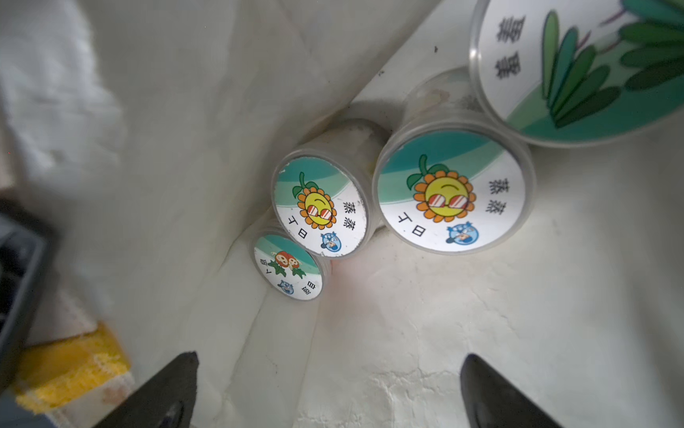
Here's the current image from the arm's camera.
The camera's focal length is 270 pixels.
**Question:** Going by depth from the camera, is the big sunflower jar seen at (453, 195) the nearer one relative to the plant jar seen at (603, 58)?
Options: No | Yes
**Answer:** No

**Question:** Estimate the distance between the camera and the tiny jar seen at (288, 274).
Options: 0.249 metres | 0.440 metres
**Answer:** 0.249 metres

**Question:** Which of these is closer to the viewer: point (314, 400) or the small sunflower jar seen at (320, 208)?
Options: point (314, 400) | the small sunflower jar seen at (320, 208)
**Answer:** the small sunflower jar seen at (320, 208)

**Question:** Depth of point (107, 207) from the viewer?
Options: 0.081 metres | 0.042 metres
**Answer:** 0.081 metres

**Question:** Length of the straight line joining the tiny jar seen at (288, 274) and the small sunflower jar seen at (320, 208)?
Options: 0.042 metres | 0.091 metres
**Answer:** 0.091 metres

**Question:** Identify the one closer to the camera: point (211, 12) or point (270, 269).
Options: point (270, 269) | point (211, 12)
**Answer:** point (211, 12)

**Question:** So how far away from us is point (313, 168) in this picture?
Options: 0.175 metres | 0.020 metres | 0.085 metres | 0.042 metres
**Answer:** 0.175 metres

**Question:** Which of point (384, 180) or point (282, 361) is the shorter distance from the camera?
Options: point (384, 180) | point (282, 361)
**Answer:** point (384, 180)

